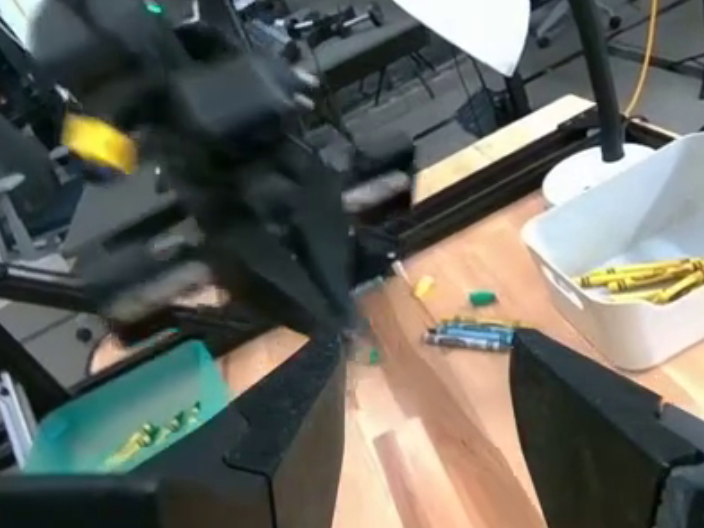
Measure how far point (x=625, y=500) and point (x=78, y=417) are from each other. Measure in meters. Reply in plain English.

A straight line from point (x=625, y=500) to point (x=78, y=417) would be 0.646 m long.

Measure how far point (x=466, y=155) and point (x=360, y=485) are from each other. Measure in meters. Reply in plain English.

A straight line from point (x=466, y=155) to point (x=360, y=485) would be 0.504 m long.

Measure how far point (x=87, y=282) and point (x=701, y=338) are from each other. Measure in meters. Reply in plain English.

A straight line from point (x=87, y=282) to point (x=701, y=338) would be 0.411 m long.

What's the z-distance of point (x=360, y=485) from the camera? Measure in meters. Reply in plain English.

Point (x=360, y=485) lies at roughly 0.459 m from the camera.

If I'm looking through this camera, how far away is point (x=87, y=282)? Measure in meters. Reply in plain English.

The range from the camera to point (x=87, y=282) is 0.261 m.

